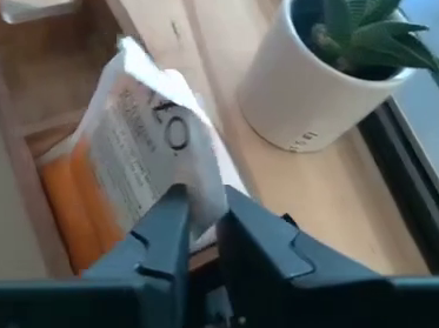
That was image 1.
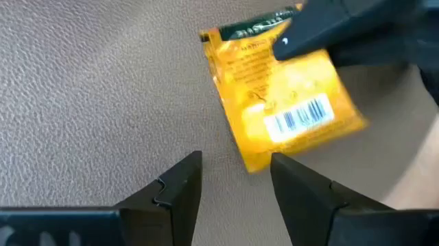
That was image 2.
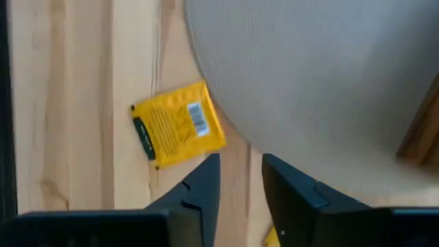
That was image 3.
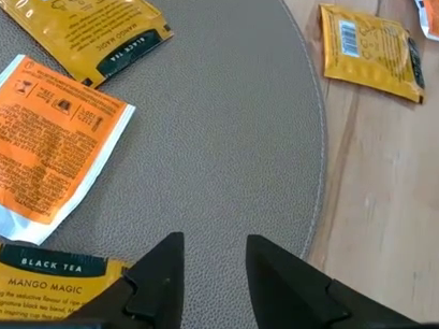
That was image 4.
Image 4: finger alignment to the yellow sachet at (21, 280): left 7.1 cm, then down 1.7 cm
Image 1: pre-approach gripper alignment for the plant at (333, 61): right 7.1 cm, then up 2.3 cm
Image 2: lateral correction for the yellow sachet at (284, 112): right
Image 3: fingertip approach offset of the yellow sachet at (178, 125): 9.5 cm
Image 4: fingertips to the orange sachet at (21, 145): 9.2 cm
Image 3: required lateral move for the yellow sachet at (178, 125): left
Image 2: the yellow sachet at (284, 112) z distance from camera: 10.8 cm
